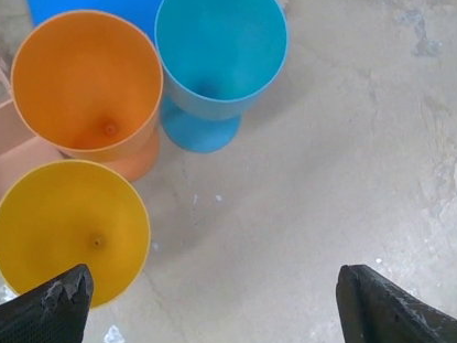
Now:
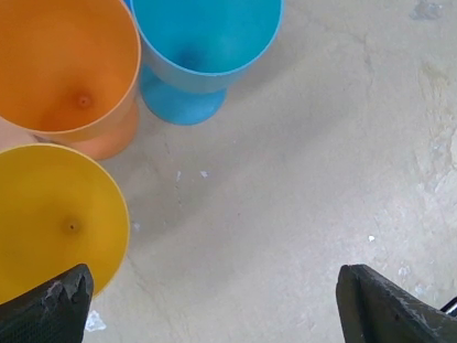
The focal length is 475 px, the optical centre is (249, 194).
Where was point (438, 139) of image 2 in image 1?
[442, 167]
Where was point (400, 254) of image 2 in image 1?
[407, 276]
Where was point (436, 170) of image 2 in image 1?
[440, 196]
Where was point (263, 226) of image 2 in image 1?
[274, 248]
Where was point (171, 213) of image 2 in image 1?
[187, 234]
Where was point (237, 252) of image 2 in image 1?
[249, 271]
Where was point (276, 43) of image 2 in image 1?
[287, 78]
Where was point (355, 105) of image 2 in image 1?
[361, 134]
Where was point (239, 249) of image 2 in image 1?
[251, 269]
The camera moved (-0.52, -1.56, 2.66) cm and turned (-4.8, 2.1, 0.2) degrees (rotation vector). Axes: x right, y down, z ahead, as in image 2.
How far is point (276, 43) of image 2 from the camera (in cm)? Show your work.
Same point in image 1: (287, 78)
Lens distortion: small
With the camera's turn undone = (287, 78) rotated by (4.8, -2.1, -0.2) degrees = (270, 35)
Shift in y = 35 − 43 = -8 px, too small to triangulate
Depth by eye ≈ 42.7 cm
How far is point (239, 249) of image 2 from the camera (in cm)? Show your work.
Same point in image 1: (251, 269)
Lens distortion: small
With the camera's turn undone = (251, 269) rotated by (4.8, -2.1, -0.2) degrees = (234, 229)
Shift in y = 229 − 249 = -20 px
Pixels from centre = 229 − 194 = 35 px
Depth = (focal length × move down − pixels from centre × move ahead) ÷ shift = (475 × (-1.56) − 35 × 2.66) ÷ (-20) = (-741 − 93.1) ÷ (-20) = -834.1 ÷ (-20) = 41.7 cm
